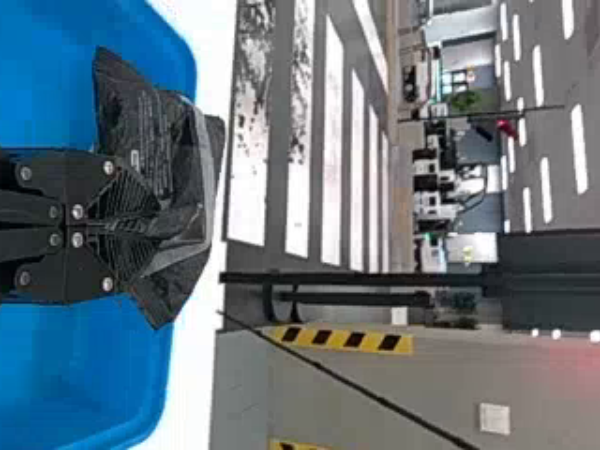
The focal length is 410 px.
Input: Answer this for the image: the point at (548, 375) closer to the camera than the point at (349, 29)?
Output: yes
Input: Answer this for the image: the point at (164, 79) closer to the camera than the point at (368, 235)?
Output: yes
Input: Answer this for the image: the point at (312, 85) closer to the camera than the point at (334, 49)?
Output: yes
